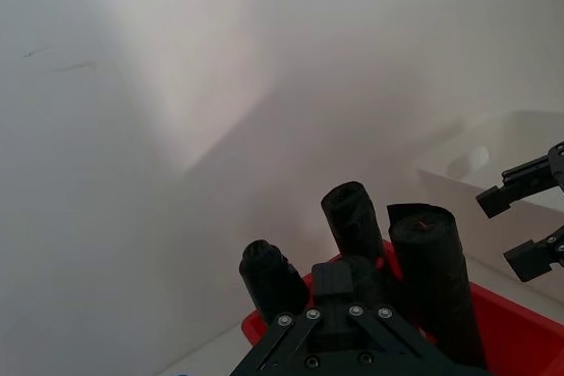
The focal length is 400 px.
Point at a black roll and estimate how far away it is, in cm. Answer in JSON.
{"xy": [275, 284], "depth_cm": 31.8}
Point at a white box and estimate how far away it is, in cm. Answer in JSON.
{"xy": [462, 167], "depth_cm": 55.4}
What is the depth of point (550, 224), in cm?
35.6
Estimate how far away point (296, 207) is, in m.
0.52
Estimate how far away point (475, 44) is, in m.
0.64
